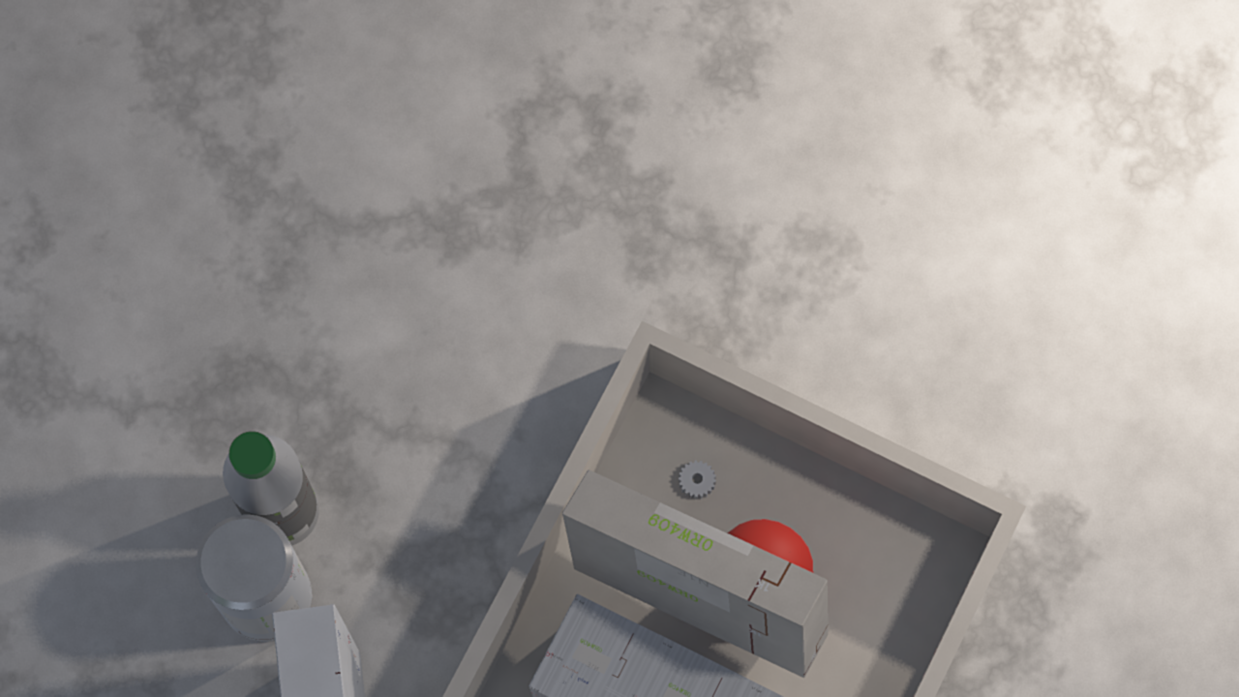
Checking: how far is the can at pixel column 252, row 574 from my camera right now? 1.88 m
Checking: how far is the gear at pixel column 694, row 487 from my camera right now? 2.01 m
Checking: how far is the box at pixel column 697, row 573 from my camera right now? 1.84 m
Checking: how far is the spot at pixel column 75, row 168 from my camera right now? 2.10 m
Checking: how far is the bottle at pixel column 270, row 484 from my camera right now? 1.88 m
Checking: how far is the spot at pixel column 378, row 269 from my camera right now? 2.07 m
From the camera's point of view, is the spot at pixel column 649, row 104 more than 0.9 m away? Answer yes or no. Yes
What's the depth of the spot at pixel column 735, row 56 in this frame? 2.12 m
